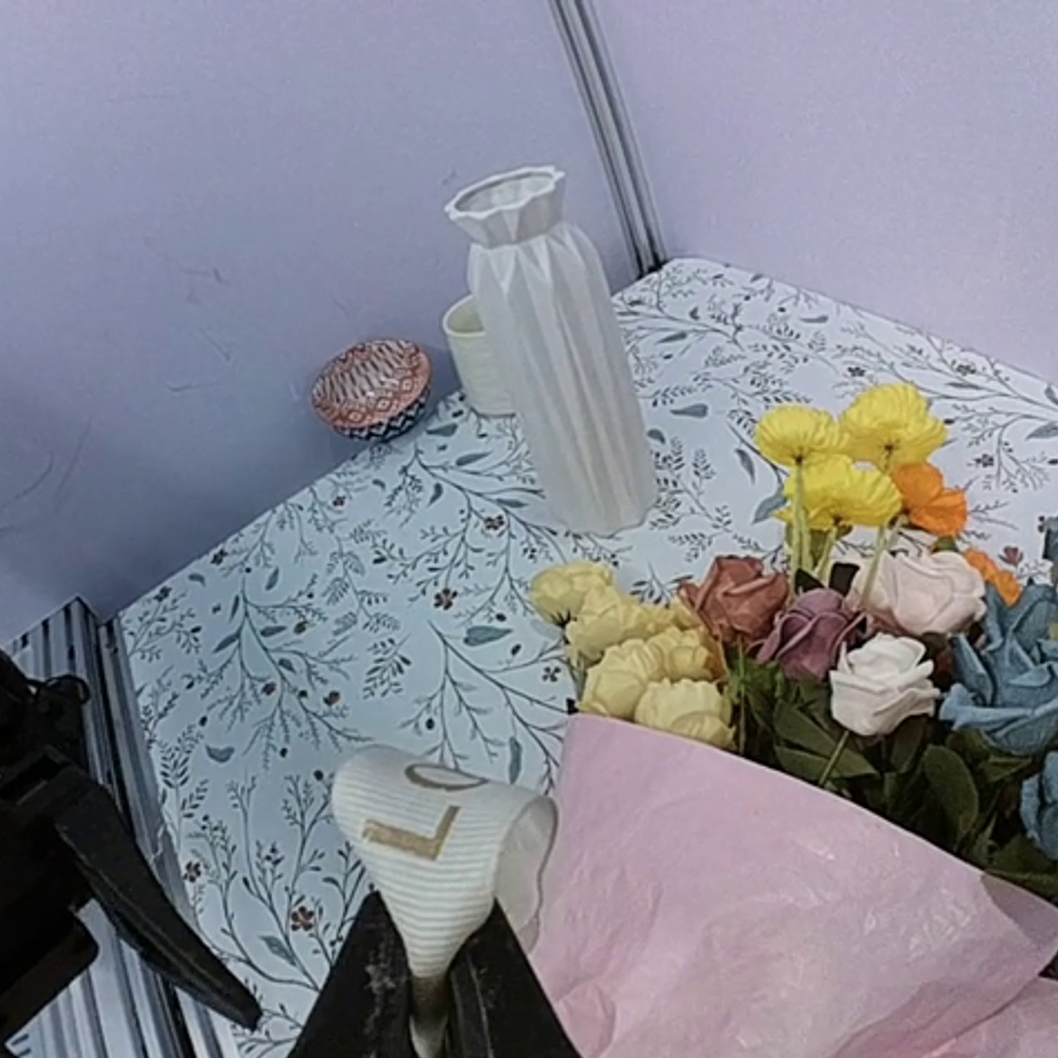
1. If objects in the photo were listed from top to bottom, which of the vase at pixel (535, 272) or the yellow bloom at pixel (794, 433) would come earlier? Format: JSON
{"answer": "the vase"}
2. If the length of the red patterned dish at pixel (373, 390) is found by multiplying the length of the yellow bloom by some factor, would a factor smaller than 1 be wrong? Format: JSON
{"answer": "yes"}
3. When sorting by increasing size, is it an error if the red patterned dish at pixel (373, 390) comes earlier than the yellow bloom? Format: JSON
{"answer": "yes"}
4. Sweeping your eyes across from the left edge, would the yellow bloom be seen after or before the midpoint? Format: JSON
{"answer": "after"}
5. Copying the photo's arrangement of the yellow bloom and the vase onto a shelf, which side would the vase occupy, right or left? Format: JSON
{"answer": "left"}
